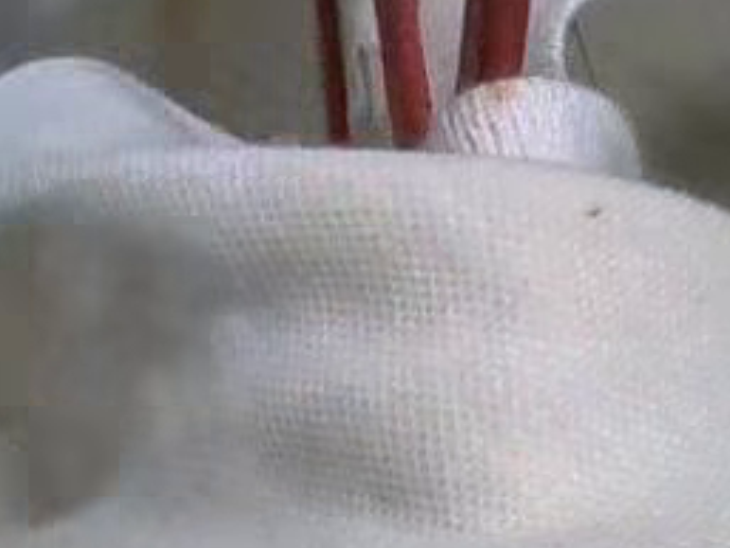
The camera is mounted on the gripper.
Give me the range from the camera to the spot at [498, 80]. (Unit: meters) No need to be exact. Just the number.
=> 0.09
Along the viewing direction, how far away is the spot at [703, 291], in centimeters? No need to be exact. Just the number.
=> 7
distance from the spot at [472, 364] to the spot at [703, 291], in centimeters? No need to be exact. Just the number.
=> 2
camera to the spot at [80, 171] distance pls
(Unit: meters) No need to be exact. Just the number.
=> 0.09
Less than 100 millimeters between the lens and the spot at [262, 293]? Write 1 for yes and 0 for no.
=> 1
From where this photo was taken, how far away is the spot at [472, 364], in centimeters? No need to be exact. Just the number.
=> 7
